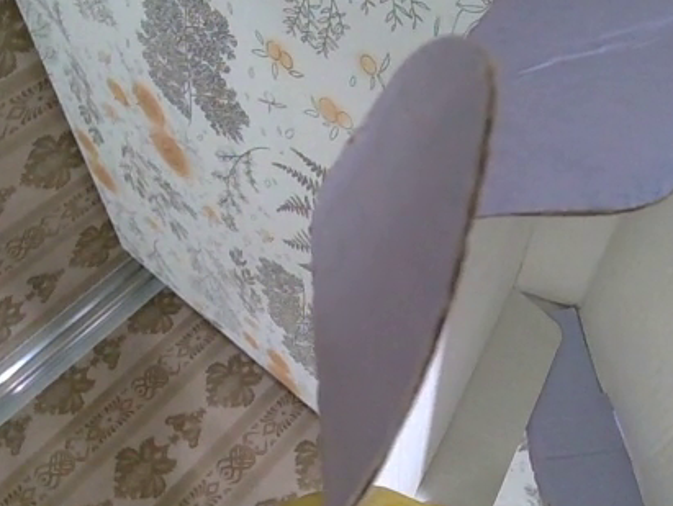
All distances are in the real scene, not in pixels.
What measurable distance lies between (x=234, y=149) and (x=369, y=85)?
0.14 metres

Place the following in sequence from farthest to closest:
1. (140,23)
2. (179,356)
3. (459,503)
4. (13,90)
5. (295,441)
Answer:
(179,356)
(295,441)
(13,90)
(140,23)
(459,503)

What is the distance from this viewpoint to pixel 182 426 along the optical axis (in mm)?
713

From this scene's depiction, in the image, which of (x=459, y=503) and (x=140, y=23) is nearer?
(x=459, y=503)

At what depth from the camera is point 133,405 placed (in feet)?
2.38

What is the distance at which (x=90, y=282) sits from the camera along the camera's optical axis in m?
0.76

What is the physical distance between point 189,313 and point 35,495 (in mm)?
261

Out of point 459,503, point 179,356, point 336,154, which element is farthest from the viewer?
point 179,356

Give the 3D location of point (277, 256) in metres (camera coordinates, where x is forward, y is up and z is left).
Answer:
(0.455, -0.003, 0.042)

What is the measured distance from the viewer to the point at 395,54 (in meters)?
0.25

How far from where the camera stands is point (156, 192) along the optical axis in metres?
0.54

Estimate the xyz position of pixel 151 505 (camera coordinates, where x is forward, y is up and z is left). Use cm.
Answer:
(66.6, -26.8, 19.7)

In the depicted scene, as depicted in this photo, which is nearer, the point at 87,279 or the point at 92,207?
the point at 92,207

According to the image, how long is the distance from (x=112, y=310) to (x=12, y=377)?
0.13 metres

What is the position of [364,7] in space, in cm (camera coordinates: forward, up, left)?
(24.4, 9.2, -1.0)

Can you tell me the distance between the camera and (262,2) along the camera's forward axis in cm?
28.3

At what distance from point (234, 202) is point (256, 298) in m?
0.13

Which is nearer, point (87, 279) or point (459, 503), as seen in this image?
point (459, 503)

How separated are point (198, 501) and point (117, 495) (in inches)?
3.46

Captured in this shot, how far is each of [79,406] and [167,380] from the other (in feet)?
0.33

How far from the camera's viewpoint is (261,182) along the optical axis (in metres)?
0.40

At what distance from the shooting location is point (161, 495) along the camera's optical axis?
67.2 centimetres

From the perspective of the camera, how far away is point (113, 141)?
528 mm
